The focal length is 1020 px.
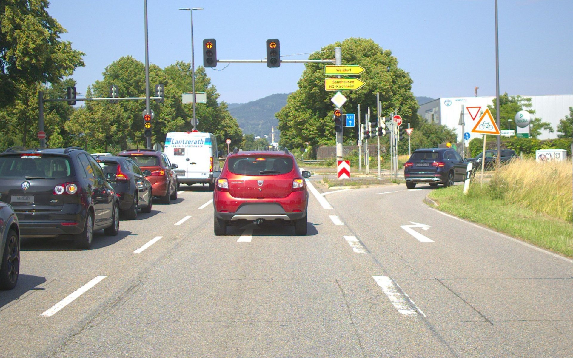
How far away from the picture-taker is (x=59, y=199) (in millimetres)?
15493

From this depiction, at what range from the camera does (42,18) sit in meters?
67.9

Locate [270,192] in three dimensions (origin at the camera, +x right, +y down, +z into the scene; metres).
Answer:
(-0.24, 0.30, 18.10)

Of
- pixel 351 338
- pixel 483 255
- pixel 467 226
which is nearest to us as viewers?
pixel 351 338

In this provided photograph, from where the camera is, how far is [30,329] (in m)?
8.82

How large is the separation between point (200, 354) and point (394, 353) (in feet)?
4.84

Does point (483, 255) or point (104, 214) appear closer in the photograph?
point (483, 255)

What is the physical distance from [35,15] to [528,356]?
215 ft

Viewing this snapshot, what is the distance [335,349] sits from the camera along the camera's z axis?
798 cm

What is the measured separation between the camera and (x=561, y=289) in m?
11.3

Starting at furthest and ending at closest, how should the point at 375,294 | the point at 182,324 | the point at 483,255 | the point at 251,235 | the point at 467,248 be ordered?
the point at 251,235
the point at 467,248
the point at 483,255
the point at 375,294
the point at 182,324

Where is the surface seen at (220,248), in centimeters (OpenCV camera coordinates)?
(-103, 117, 1638)

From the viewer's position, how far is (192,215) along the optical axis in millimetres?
24073

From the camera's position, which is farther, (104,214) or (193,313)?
(104,214)

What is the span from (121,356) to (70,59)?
6510cm

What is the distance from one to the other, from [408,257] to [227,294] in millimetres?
4651

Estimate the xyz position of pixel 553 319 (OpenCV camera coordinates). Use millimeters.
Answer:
(2474, 1317, 9397)

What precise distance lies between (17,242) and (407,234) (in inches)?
368

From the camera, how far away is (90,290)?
11254 millimetres

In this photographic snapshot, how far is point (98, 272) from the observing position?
12.8 metres

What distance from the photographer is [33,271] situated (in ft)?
43.0

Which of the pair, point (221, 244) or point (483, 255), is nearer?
point (483, 255)

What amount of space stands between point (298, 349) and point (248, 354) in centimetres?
42
